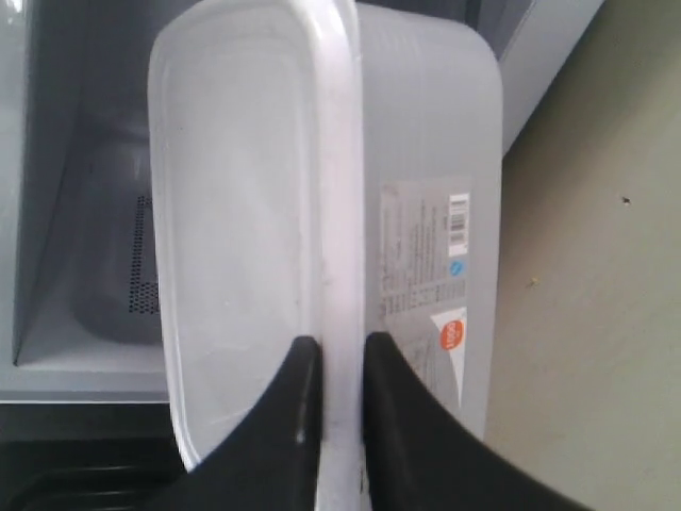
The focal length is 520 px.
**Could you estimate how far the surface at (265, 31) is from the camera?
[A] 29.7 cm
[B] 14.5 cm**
B

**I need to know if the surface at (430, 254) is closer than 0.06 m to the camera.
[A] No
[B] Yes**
A

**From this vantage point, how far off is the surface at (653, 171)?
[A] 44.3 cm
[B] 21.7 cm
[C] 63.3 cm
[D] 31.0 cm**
B

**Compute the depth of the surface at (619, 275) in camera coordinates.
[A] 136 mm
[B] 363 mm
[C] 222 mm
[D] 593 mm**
C

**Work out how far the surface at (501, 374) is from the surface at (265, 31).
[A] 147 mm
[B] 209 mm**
B

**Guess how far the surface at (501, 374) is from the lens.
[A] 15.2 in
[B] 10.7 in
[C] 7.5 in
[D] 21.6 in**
B

